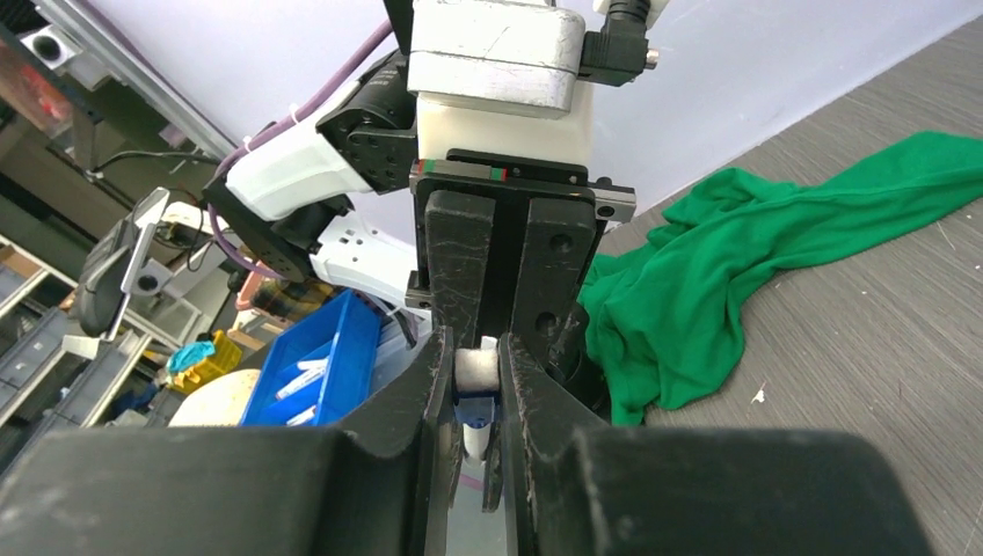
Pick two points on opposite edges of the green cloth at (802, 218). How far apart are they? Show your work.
Real size ≈ 37.1 cm
Edge pixels: (600, 363), (924, 132)
Size in the image = √((924 − 600)² + (363 − 132)²) = 398 px
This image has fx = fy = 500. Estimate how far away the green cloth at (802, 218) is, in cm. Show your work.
Distance from the camera = focal length × real size ÷ size in the image = 500 × 37.1 ÷ 398 = 46.6 cm
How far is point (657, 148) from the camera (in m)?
0.693
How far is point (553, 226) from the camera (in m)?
0.166
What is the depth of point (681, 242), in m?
0.482
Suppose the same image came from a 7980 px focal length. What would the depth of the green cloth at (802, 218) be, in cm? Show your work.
Distance from the camera = focal length × real size ÷ size in the image = 7980 × 37.1 ÷ 398 = 743.9 cm
